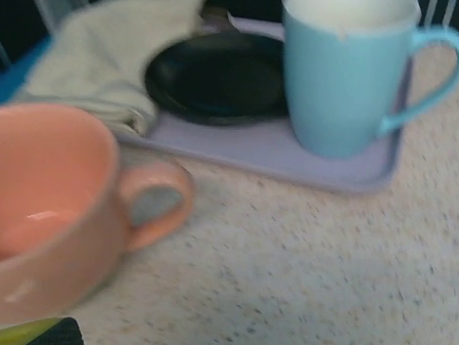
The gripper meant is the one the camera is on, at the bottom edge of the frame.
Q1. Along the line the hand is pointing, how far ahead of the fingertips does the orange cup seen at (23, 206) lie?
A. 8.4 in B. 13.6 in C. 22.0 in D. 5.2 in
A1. D.

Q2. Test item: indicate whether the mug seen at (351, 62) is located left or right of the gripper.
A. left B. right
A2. B.

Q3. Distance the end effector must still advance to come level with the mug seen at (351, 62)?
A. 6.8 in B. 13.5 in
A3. A.

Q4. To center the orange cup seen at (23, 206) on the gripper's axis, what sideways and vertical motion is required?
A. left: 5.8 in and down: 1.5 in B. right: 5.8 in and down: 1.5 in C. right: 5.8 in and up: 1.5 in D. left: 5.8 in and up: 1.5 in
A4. A.

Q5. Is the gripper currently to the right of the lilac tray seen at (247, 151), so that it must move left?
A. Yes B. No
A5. A.

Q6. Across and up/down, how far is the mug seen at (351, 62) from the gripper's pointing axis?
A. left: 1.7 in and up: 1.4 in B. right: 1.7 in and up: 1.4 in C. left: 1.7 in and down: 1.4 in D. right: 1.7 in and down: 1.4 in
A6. B.

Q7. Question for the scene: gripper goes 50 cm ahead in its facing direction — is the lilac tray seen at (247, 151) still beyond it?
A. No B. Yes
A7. A.

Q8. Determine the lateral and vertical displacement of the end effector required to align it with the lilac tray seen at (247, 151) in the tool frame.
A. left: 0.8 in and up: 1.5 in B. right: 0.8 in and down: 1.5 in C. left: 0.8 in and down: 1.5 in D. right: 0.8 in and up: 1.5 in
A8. C.

